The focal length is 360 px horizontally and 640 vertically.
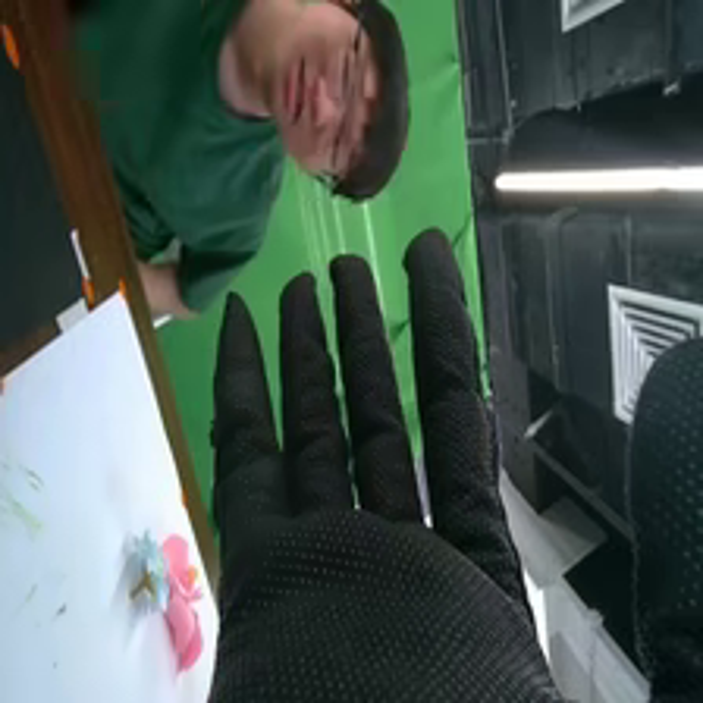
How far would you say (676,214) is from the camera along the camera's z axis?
159.5 centimetres

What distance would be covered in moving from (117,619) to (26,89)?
0.248 m

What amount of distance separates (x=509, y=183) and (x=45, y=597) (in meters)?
2.535

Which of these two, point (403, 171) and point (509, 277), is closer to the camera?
point (403, 171)

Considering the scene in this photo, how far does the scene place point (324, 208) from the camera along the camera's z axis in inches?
57.00

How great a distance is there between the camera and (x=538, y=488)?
3135mm

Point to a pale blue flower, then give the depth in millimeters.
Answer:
[145,572], 286 millimeters

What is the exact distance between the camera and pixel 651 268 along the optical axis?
1.732 meters

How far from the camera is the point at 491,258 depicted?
9.317 ft

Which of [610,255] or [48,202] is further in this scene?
[610,255]

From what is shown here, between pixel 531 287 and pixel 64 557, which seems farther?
pixel 531 287

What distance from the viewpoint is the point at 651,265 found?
1730 mm

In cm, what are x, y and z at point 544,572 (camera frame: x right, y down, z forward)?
(153.5, 102.0, 285.3)

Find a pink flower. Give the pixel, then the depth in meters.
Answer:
(183, 604), 0.334 meters

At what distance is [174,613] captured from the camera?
331 mm

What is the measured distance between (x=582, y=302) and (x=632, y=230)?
393mm

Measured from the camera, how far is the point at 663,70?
1.518 metres

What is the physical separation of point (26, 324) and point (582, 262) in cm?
242.7

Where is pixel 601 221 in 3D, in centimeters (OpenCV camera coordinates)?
(134.3, -39.3, 192.0)
